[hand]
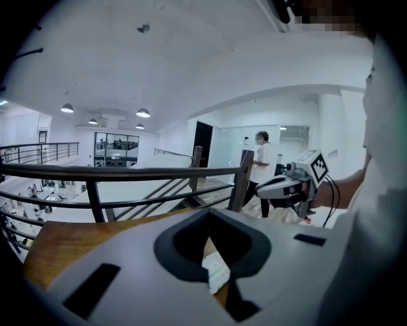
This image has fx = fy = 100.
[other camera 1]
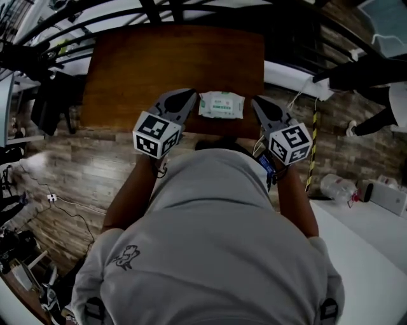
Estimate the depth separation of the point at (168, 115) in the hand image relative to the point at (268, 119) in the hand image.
116 centimetres.
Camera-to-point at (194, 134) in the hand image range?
360 centimetres.
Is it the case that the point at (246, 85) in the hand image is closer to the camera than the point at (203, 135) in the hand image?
Yes.
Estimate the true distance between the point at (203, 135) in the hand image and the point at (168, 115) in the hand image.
182 centimetres.
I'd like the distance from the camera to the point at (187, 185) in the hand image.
251 centimetres.
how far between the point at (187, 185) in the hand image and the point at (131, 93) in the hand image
452 centimetres.
